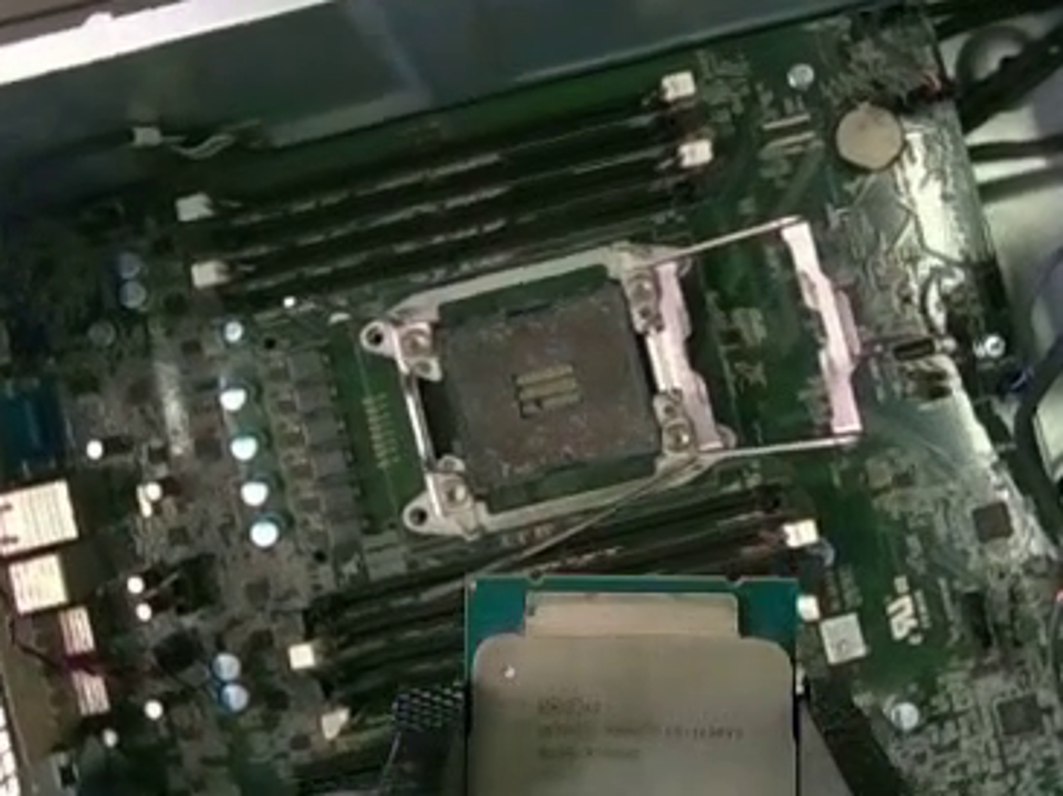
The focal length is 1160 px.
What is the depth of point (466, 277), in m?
0.351
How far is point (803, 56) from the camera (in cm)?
35.6
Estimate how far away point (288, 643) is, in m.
0.347
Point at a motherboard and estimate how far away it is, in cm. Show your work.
Position in the image: (657, 318)
Edge pixels: (25, 617), (980, 433)
Size in pixels = sqrt((980 - 25)^2 + (617 - 433)^2) = 973 px
True size ≈ 28.5 cm
Distance from the camera = focal length * true size / size in pixels = 1160 * 28.5 / 973 = 34.0 cm
